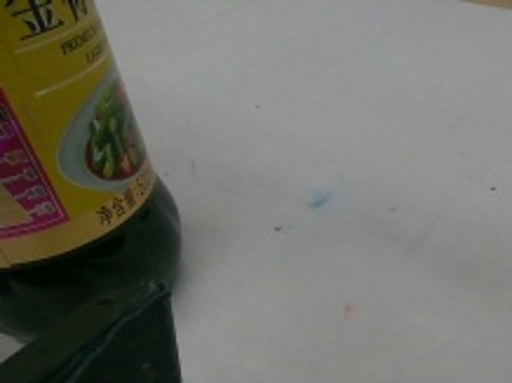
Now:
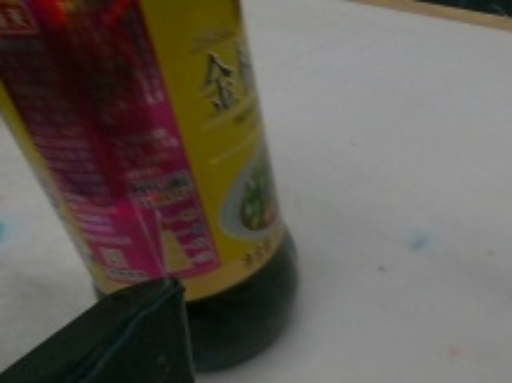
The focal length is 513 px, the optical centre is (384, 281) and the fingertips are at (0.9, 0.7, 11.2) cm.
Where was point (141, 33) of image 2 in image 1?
out of view
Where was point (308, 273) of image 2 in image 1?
[197, 235]
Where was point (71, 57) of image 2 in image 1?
out of view
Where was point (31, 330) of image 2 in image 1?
out of view
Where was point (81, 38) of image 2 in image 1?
out of view
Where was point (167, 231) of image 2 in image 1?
out of view
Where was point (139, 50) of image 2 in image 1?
out of view
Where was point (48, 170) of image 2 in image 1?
out of view
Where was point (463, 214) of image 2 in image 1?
[368, 172]
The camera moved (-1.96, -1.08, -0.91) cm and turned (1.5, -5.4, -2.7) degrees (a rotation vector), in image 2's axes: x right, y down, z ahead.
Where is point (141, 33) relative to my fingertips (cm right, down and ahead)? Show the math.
Match in image 1: out of view, so can't triangulate
Depth ≈ 10.0 cm
Right of the camera = (x - centre x) × depth / focal length = (141 - 384) × 10.0 / 513 = -4.7 cm
Down from the camera = (y - centre y) × depth / focal length = (33 - 281) × 10.0 / 513 = -4.8 cm
Offset = (right, down, depth) - fingertips = (-4.7, -4.8, 10.0) - (0.9, 0.7, 11.2) = (-5.6, -5.5, -1.2) cm
Would closing now pinch that exact spot? no
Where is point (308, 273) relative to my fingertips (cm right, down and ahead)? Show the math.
Match in image 1: (197, 235)
Lens distortion: small
With the camera's turn undone = (197, 235) rotated by (-1.5, 5.4, 2.7) degrees = (252, 242)
Disparity in x = 252 - 308 = -56 px
Pixels from centre = 252 - 384 = -132 px
Depth = (focal length × move right - pixels from centre × move ahead) / disparity = (513 × (-1.96) - (-132) × (-0.91)) / (-56) = (-1005.48 - 120.12) / (-56) = -1125.6 / (-56) = 20.1 cm
Right of the camera = (x - centre x) × depth / focal length = (308 - 384) × 20.1 / 513 = -3.0 cm
Down from the camera = (y - centre y) × depth / focal length = (273 - 281) × 20.1 / 513 = -0.3 cm
Offset = (right, down, depth) - fingertips = (-3.0, -0.3, 20.1) - (0.9, 0.7, 11.2) = (-3.9, -1.0, 8.9) cm
Would closing now pinch that exact spot? no
